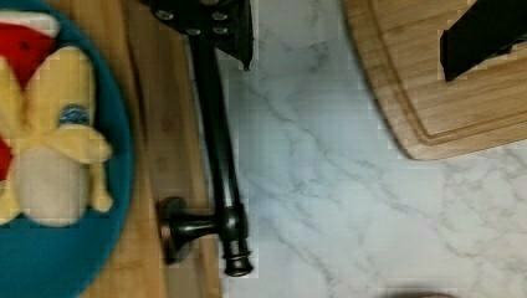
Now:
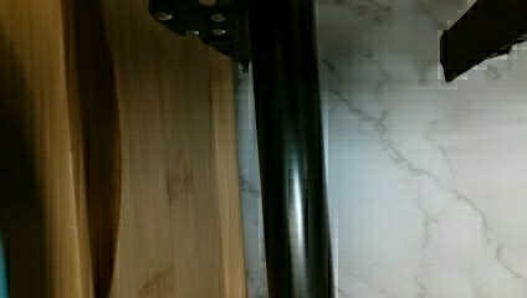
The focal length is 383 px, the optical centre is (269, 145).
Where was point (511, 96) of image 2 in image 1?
[324, 79]
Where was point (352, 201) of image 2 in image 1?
[256, 138]
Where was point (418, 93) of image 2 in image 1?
[282, 81]
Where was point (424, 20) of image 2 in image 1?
[282, 45]
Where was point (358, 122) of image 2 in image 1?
[256, 97]
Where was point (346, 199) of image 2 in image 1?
[252, 137]
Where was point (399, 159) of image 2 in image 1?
[276, 114]
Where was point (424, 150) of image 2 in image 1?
[287, 109]
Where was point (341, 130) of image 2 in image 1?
[247, 102]
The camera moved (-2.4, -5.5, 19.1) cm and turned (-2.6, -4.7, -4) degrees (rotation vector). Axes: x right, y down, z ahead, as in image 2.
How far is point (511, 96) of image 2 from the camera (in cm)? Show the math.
In image 1: (324, 79)
Lens distortion: small
Without the rotation = (324, 79) rotated by (2.6, 4.7, 4) degrees = (362, 65)
Disparity in x = 362 - 511 = -149 px
Pixels from centre = 362 - 269 = 93 px
Depth = (focal length * move right - pixels from centre * move ahead) / disparity = (383 * (-2.4) - 93 * 19.1) / (-149) = (-919.2 - 1776.3) / (-149) = -2695.5 / (-149) = 18.1 cm
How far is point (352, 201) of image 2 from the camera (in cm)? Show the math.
In image 1: (256, 138)
Lens distortion: small
Without the rotation = (256, 138) rotated by (2.6, 4.7, 4) degrees = (289, 121)
Disparity in y = 121 - 201 = -80 px
Pixels from centre = 121 - 145 = -24 px
Depth = (focal length * move down - pixels from centre * move ahead) / disparity = (383 * (-5.5) - (-24) * 19.1) / (-80) = (-2106.5 - (-458.4)) / (-80) = -1648.1 / (-80) = 20.6 cm
